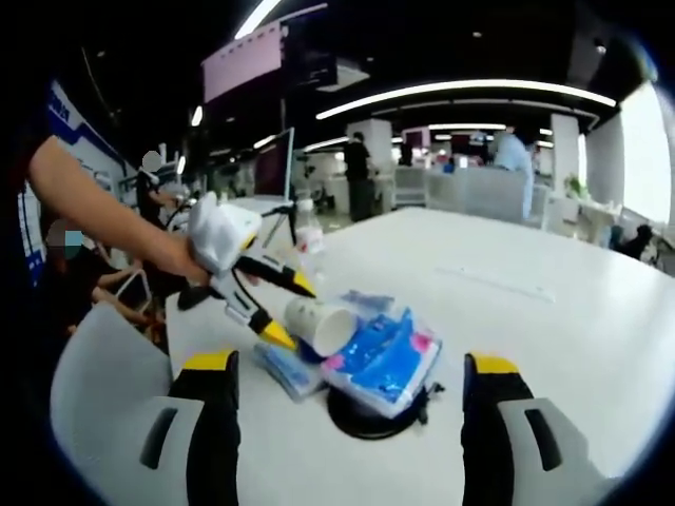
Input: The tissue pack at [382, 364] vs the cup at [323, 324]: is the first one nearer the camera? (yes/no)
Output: yes
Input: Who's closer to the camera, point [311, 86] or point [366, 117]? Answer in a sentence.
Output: Between point [311, 86] and point [366, 117], the one that comes first in depth is point [311, 86].
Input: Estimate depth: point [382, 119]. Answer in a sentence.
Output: The camera is separated from point [382, 119] by 487 centimeters.
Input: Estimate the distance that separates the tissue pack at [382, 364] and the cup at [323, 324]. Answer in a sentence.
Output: As the crow flies, the tissue pack at [382, 364] to the cup at [323, 324] is 9 centimeters.
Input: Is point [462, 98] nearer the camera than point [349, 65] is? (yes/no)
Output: no
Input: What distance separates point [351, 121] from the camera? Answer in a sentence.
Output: Measured from the camera, point [351, 121] is 495 centimeters away.
